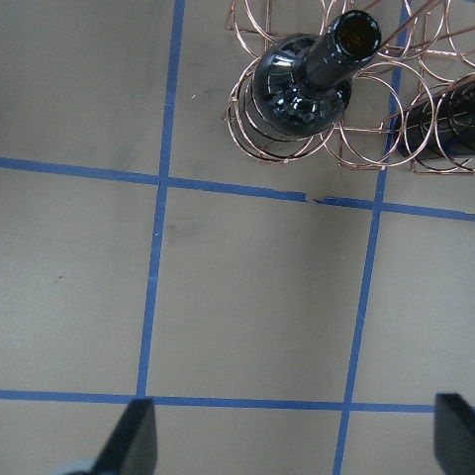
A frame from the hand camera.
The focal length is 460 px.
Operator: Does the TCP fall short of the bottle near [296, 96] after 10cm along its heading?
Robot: yes
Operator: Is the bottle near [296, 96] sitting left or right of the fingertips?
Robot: right
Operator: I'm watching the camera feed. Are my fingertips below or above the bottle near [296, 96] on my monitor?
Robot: below
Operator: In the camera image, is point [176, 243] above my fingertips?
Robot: yes
